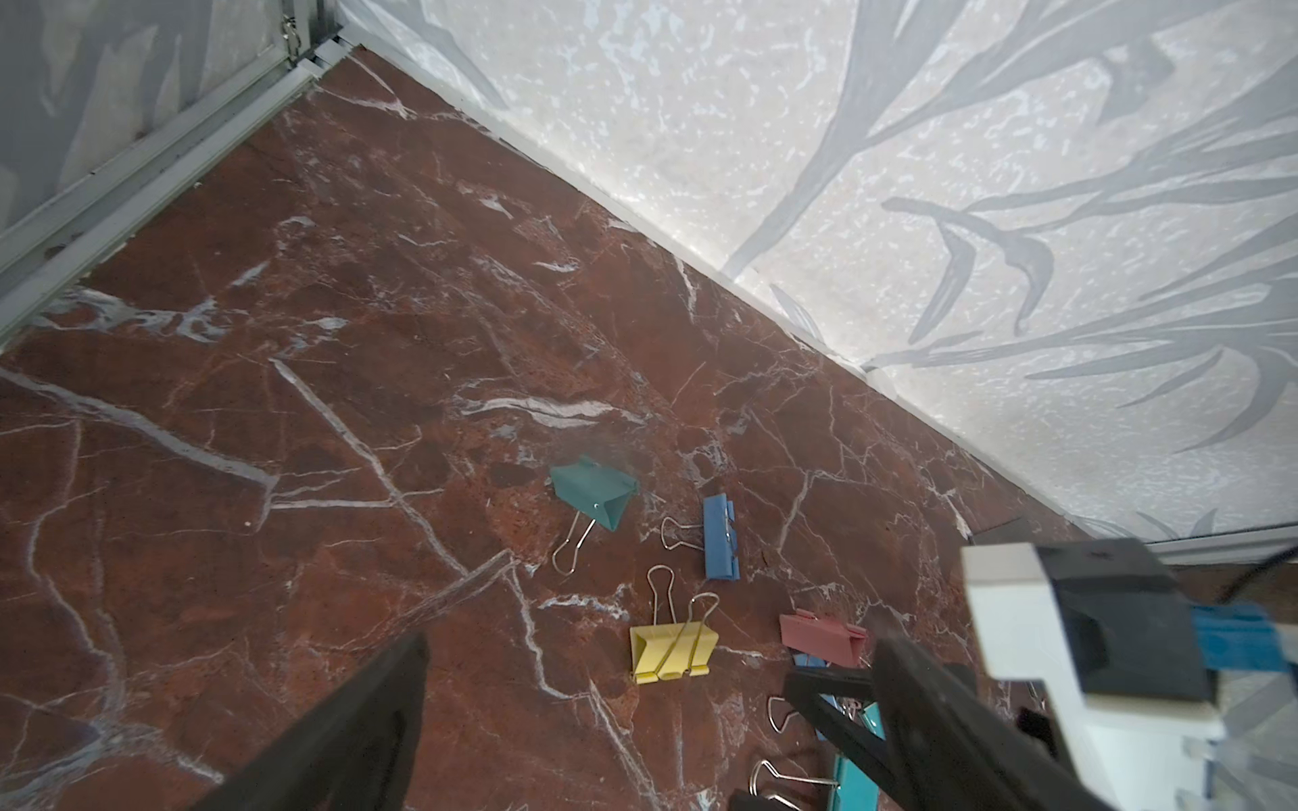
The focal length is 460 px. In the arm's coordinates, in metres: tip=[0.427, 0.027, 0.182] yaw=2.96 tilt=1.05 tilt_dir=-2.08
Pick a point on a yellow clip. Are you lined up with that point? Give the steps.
Yellow clip: at (660, 660)
Where the gripper would land if it went straight down: (476, 664)
Gap right in the image ≈ 0.098 m
Gap up in the image ≈ 0.002 m
Image right, in the arm's axes = (cos(yaw), sin(yaw)) = (cos(2.96), sin(2.96)) = (-0.984, 0.181)
Image up, in the arm's axes = (-sin(yaw), cos(yaw)) = (-0.181, -0.984)
Move = gap right × image right + gap up × image up = 0.098 × (-0.984, 0.181) + 0.002 × (-0.181, -0.984) = (-0.097, 0.016) m
New position = tip + move = (0.427, 0.027) + (-0.097, 0.016) = (0.330, 0.043) m
Length of the move = √((-0.097)² + 0.016²) = 0.098 m
Lined up (within 0.02 m)? 0.098 ≥ 0.02, so no
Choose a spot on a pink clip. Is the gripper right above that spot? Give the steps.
Pink clip: at (831, 640)
Where the gripper would land if it went straight down: (476, 664)
Gap right in the image ≈ 0.210 m
Gap up in the image ≈ 0.013 m
Image right, in the arm's axes = (cos(yaw), sin(yaw)) = (cos(2.96), sin(2.96)) = (-0.984, 0.181)
Image up, in the arm's axes = (-sin(yaw), cos(yaw)) = (-0.181, -0.984)
Move = gap right × image right + gap up × image up = 0.210 × (-0.984, 0.181) + 0.013 × (-0.181, -0.984) = (-0.209, 0.025) m
New position = tip + move = (0.427, 0.027) + (-0.209, 0.025) = (0.218, 0.052) m
Length of the move = √((-0.209)² + 0.025²) = 0.210 m
Lined up (within 0.02 m)? 0.210 ≥ 0.02, so no
